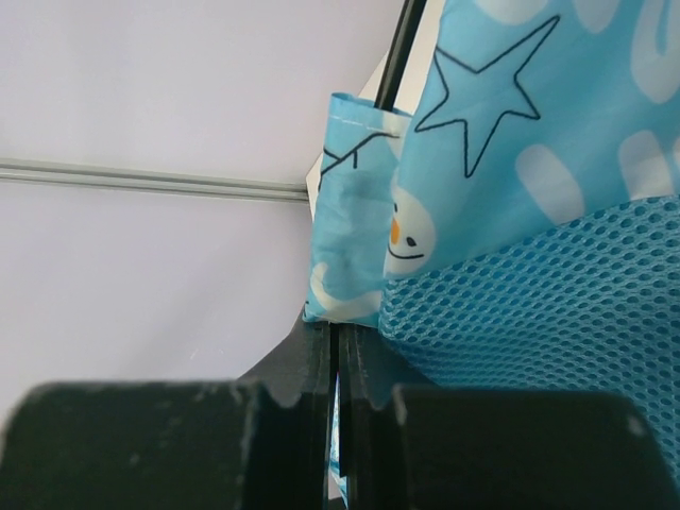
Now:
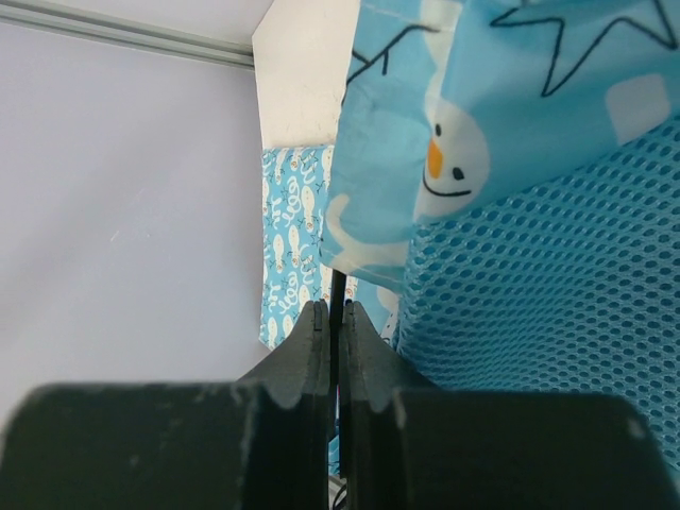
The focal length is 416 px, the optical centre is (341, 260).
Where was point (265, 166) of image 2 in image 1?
hidden
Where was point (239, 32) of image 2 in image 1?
[296, 175]
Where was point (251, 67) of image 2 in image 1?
[306, 201]
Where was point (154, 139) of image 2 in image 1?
[227, 267]
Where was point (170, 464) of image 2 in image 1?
on the gripper
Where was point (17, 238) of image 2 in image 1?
[114, 360]
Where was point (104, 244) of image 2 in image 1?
[184, 362]
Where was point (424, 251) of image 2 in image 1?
moved
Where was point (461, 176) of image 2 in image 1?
moved
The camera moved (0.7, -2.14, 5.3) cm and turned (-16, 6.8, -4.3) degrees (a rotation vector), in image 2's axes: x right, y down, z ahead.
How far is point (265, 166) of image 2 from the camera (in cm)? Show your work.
Same point in image 1: hidden, so can't triangulate
Depth ≈ 66.2 cm
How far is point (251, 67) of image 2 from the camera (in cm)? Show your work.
Same point in image 1: (306, 201)
Lens distortion: small
With the camera's turn undone = (306, 201) rotated by (16, -6.8, 4.3) degrees = (260, 67)
Shift in x = 260 - 251 = 9 px, too small to triangulate
Depth ≈ 78.5 cm
